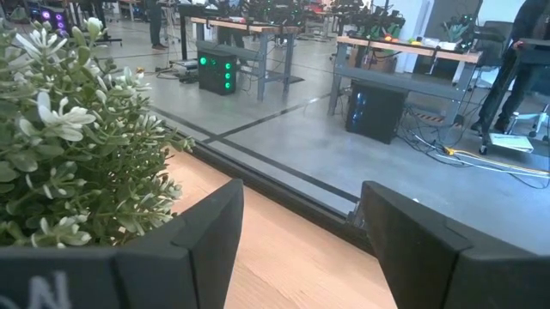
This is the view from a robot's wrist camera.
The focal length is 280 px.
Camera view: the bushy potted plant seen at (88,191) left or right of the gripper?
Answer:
left
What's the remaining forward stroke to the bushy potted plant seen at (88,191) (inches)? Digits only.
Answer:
0.8
